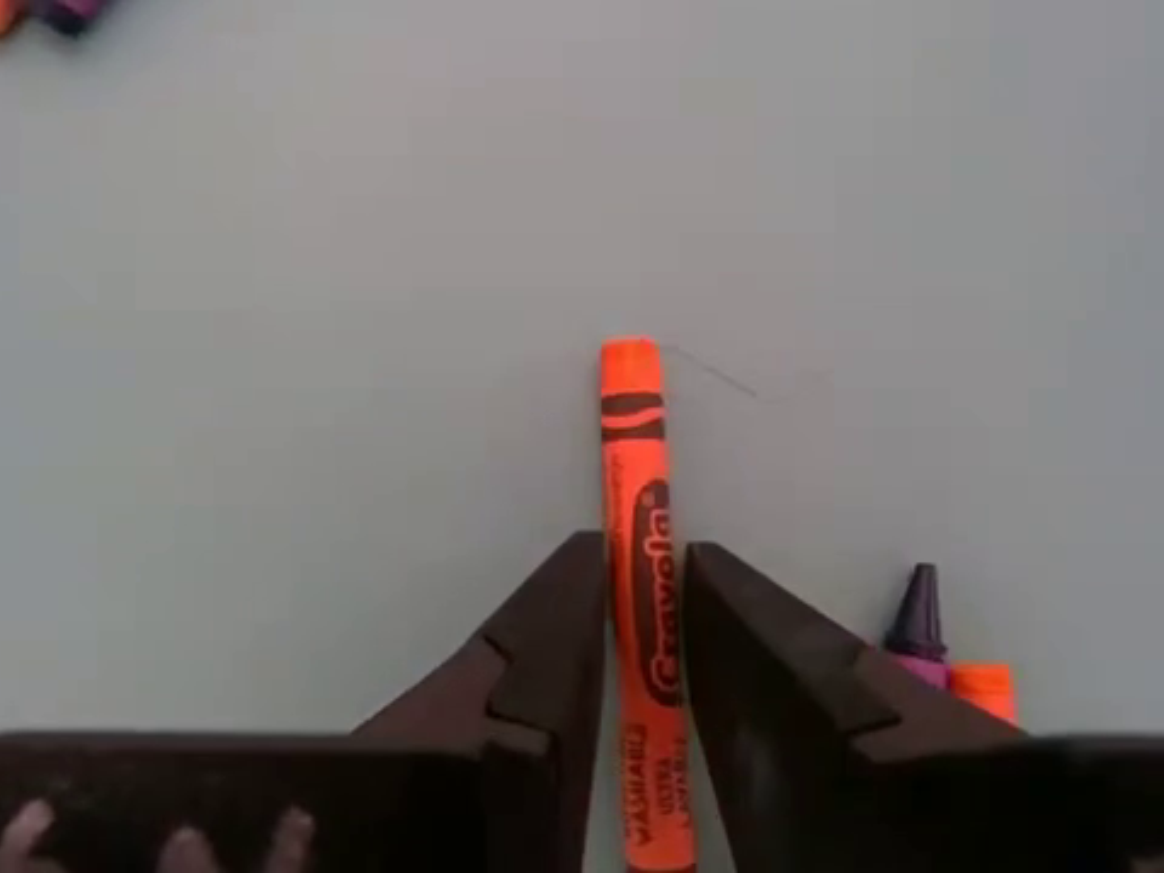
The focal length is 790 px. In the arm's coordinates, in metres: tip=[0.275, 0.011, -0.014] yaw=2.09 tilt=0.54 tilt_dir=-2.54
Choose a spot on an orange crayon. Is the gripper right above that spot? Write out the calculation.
Orange crayon: pixel (655, 811)
Going straight down, the gripper lands at: (649, 574)
Offset right in the picture ≈ 0.000 m
Offset up in the picture ≈ -0.029 m
Picture right, in the arm's axes = (cos(yaw), sin(yaw)) = (cos(2.09), sin(2.09)) = (-0.496, 0.868)
Picture up, in the arm's axes = (-sin(yaw), cos(yaw)) = (-0.868, -0.496)
Move = offset right · picture right + offset up · picture up = 0.000 · (-0.496, 0.868) + (-0.029) · (-0.868, -0.496) = (0.025, 0.014) m
New position = tip + move = (0.275, 0.011) + (0.025, 0.014) = (0.300, 0.025) m
Distance to move = √(0.025² + 0.014²) = 0.029 m
Lined up (within 0.02 m)? 0.029 ≥ 0.02, so no
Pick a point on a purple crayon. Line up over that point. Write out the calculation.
Purple crayon: pixel (915, 643)
Going straight down, the gripper lands at: (649, 574)
Offset right in the picture ≈ 0.034 m
Offset up in the picture ≈ -0.009 m
Picture right, in the arm's axes = (cos(yaw), sin(yaw)) = (cos(2.09), sin(2.09)) = (-0.496, 0.868)
Picture up, in the arm's axes = (-sin(yaw), cos(yaw)) = (-0.868, -0.496)
Move = offset right · picture right + offset up · picture up = 0.034 · (-0.496, 0.868) + (-0.009) · (-0.868, -0.496) = (-0.009, 0.034) m
New position = tip + move = (0.275, 0.011) + (-0.009, 0.034) = (0.266, 0.045) m
Distance to move = √((-0.009)² + 0.034²) = 0.035 m
Lined up before the move (within 0.02 m)? 0.035 ≥ 0.02, so no
